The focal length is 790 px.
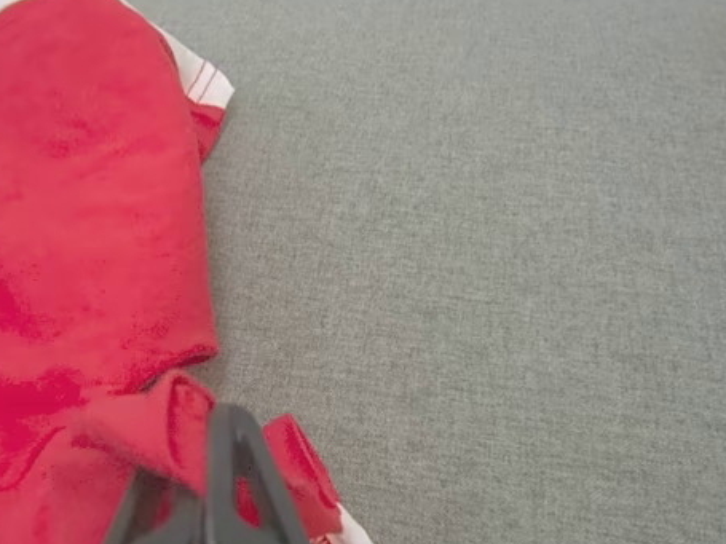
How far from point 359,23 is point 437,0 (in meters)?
0.046

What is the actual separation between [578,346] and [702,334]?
0.123ft

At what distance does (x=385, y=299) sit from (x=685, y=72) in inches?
7.22

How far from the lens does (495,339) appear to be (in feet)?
0.799

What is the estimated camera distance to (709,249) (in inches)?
10.84

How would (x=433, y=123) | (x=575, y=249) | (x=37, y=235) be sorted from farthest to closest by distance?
(x=433, y=123)
(x=575, y=249)
(x=37, y=235)

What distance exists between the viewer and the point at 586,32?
1.262ft

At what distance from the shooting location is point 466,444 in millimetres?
217

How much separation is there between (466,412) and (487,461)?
1.6 cm

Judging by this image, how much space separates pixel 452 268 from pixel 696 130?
0.124 meters

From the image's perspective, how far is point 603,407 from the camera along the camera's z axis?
22.8cm

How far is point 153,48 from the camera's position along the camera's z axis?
279 millimetres

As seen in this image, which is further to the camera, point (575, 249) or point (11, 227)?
point (575, 249)

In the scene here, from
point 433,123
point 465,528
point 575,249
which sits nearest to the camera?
point 465,528

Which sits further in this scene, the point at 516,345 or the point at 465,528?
the point at 516,345

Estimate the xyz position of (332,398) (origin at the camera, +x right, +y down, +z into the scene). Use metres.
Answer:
(-0.009, 0.036, 0.226)

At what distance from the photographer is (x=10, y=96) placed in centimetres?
27.1

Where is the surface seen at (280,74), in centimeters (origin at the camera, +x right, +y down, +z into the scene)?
(-3.7, -8.4, 35.1)

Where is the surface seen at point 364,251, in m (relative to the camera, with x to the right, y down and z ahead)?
(0.000, -0.007, 0.267)

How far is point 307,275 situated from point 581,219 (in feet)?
0.311

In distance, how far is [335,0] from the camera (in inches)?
16.36

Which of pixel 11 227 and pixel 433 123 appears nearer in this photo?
pixel 11 227

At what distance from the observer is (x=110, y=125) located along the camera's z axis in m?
0.263
